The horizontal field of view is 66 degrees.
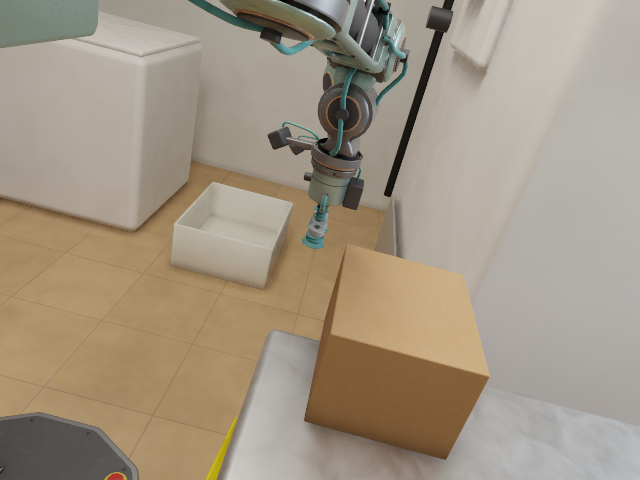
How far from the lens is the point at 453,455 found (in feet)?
1.99

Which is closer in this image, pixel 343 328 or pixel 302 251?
pixel 343 328

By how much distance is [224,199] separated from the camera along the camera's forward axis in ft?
8.69

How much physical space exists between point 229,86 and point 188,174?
0.64m

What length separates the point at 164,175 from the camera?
102.12 inches

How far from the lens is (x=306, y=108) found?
123.51 inches

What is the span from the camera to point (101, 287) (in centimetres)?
200.0

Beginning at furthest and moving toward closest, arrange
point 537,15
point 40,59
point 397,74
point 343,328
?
point 397,74, point 40,59, point 537,15, point 343,328

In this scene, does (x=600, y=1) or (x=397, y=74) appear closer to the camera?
(x=600, y=1)

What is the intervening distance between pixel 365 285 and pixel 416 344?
11.4 cm

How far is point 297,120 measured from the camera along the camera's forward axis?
10.427 ft

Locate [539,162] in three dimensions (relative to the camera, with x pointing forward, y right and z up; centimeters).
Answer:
(79.1, 35.4, 12.5)

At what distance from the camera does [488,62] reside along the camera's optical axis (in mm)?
1166

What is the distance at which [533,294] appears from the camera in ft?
2.94

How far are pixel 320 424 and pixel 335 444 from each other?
0.098ft

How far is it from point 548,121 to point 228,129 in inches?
107.49

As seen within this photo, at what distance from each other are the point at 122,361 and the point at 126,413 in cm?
22.7

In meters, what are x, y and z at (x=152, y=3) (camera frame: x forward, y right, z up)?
(2.967, -1.013, 1.430)

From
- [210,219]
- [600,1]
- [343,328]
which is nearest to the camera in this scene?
[343,328]

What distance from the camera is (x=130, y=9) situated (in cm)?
299.8

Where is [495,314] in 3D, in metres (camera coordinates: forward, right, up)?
(0.926, 0.331, -0.140)

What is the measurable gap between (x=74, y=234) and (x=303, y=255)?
3.634 feet
